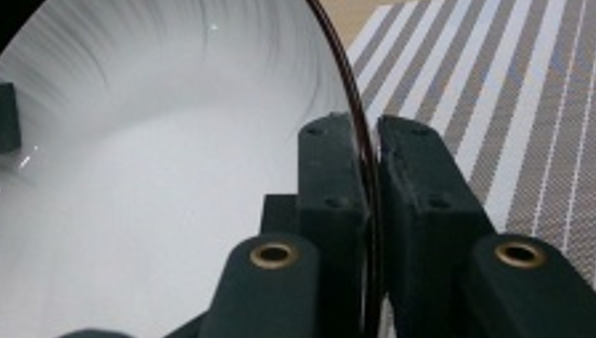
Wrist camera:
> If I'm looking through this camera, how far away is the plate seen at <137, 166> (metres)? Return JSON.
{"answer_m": 0.184}
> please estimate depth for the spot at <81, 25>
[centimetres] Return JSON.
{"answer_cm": 18.5}
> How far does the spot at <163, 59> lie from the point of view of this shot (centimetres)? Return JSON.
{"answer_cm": 18.3}
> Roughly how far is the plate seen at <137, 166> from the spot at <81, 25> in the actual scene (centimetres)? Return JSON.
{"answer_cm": 4.9}
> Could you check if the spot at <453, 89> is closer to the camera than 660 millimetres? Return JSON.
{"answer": true}
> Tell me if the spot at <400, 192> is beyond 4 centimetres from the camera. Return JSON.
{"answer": true}
